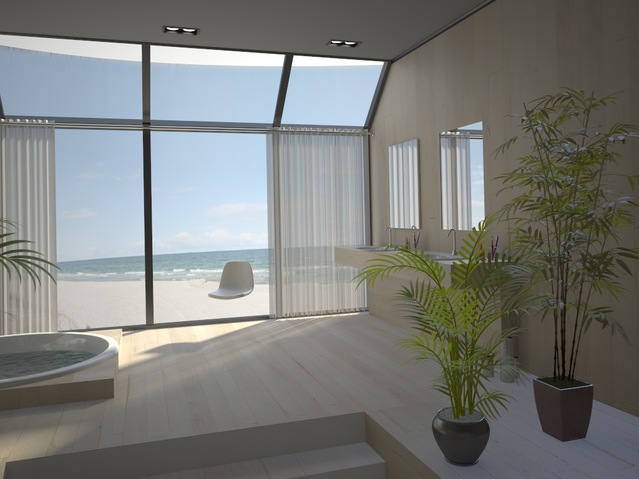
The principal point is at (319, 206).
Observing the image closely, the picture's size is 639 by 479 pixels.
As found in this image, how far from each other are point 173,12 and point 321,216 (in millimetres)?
2714

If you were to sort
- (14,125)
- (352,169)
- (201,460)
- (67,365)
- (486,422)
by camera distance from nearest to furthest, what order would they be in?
(486,422) < (201,460) < (67,365) < (14,125) < (352,169)

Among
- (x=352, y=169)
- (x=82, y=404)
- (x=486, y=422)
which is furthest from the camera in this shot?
(x=352, y=169)

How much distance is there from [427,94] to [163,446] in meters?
3.72

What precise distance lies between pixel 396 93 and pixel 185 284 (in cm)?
1153

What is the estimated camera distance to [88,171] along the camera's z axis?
1493 centimetres

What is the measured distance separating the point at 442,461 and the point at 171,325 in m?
3.83

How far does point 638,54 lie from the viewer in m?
2.98

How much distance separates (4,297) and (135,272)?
10463 millimetres

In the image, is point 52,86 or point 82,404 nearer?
point 82,404

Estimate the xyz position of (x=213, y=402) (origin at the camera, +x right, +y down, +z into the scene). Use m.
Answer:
(-0.65, 1.20, 3.39)

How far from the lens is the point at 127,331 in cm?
556

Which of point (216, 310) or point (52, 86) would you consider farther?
point (216, 310)

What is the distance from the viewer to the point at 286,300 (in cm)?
600

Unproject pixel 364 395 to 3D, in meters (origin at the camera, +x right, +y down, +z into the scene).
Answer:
(0.28, 1.19, 3.47)

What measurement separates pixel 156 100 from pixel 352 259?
11759 mm

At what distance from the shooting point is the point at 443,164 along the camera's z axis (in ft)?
16.1

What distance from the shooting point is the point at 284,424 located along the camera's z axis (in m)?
3.02

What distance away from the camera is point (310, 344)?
4.84 m

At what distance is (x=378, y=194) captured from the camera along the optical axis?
20.5 feet

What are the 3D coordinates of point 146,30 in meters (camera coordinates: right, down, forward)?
(-1.49, -1.51, 4.75)

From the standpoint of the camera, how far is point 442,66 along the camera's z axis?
4.88 metres

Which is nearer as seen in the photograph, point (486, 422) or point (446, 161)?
point (486, 422)
